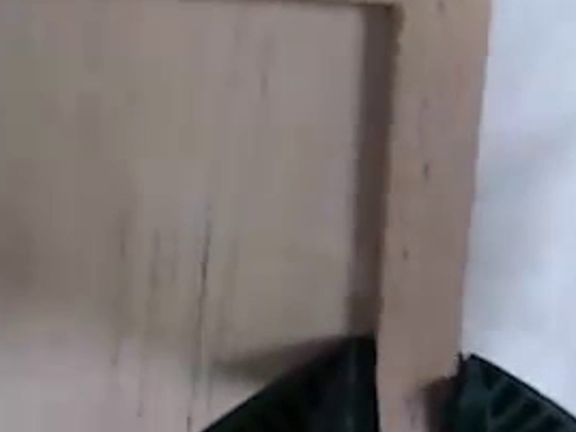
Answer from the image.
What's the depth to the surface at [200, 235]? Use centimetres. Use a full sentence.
From where the picture was taken, the surface at [200, 235] is about 12.5 centimetres away.
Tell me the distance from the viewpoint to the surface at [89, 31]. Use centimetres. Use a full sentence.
The depth of the surface at [89, 31] is 11.7 centimetres.
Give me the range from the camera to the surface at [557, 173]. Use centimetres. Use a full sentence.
The depth of the surface at [557, 173] is 11.8 centimetres.
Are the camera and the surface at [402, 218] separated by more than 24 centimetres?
No
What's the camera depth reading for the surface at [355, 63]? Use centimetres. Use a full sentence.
The distance from the camera to the surface at [355, 63] is 11.4 centimetres.
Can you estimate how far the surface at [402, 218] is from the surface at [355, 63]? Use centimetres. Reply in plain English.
Straight-line distance, the surface at [355, 63] to the surface at [402, 218]: 1.9 centimetres.
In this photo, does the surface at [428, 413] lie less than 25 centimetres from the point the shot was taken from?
Yes
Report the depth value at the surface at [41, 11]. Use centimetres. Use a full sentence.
The camera is separated from the surface at [41, 11] by 11.7 centimetres.
